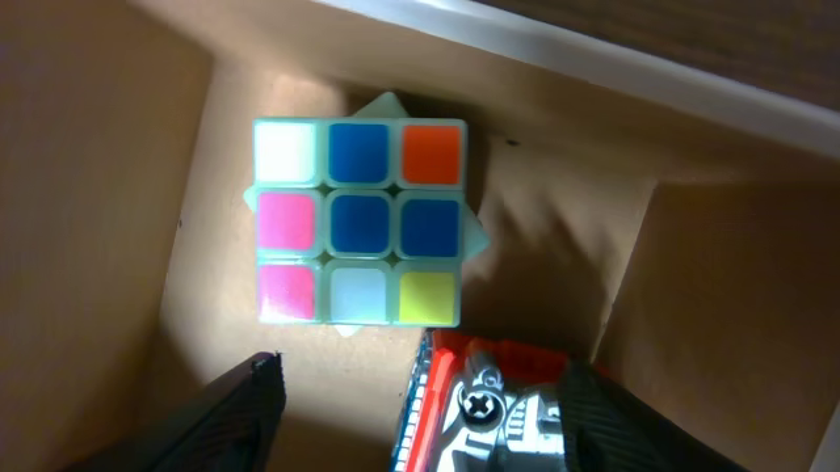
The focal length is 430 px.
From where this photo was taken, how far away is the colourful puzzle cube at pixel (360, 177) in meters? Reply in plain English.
Roughly 0.114 m from the viewpoint.
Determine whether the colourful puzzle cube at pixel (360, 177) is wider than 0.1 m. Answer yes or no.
No
